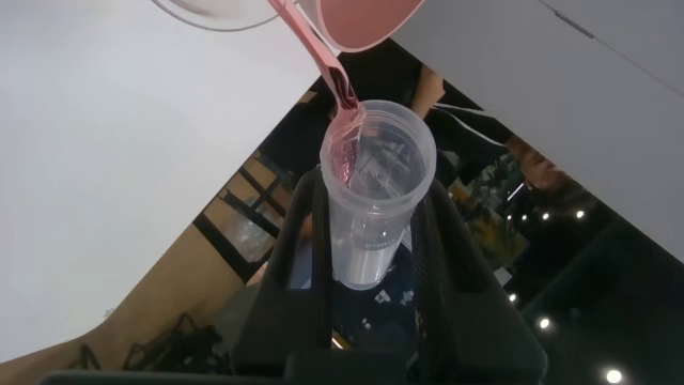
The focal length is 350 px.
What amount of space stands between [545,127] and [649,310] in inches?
130.14

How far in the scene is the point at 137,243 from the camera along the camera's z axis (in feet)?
1.127

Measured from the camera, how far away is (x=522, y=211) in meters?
2.976

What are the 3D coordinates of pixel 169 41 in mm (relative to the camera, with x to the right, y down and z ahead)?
(-104, -95, 210)

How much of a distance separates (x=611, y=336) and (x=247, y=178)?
11.113 ft

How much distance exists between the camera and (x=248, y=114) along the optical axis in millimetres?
329

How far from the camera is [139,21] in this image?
189 millimetres

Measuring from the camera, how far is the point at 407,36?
0.673m

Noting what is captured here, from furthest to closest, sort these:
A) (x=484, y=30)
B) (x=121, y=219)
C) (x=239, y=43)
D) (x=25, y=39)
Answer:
(x=484, y=30)
(x=121, y=219)
(x=239, y=43)
(x=25, y=39)

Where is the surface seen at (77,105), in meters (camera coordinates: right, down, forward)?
(-0.149, -0.052, 0.195)

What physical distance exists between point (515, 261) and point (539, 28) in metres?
3.157

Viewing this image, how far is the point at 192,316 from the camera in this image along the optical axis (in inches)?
85.83

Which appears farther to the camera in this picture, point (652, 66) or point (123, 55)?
point (652, 66)

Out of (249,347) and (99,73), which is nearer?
(249,347)

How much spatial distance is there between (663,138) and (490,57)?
233 mm

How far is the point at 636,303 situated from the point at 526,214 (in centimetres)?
111.1

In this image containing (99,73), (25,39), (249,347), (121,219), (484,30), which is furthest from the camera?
(484,30)

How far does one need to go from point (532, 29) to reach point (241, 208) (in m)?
0.786

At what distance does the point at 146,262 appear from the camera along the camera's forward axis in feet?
1.253

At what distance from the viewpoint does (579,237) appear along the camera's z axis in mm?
2935

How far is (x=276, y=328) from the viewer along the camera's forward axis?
0.073 metres

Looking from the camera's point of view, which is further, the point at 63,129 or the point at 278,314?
the point at 63,129

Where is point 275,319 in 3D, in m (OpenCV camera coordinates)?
(-0.014, 0.026, 0.075)
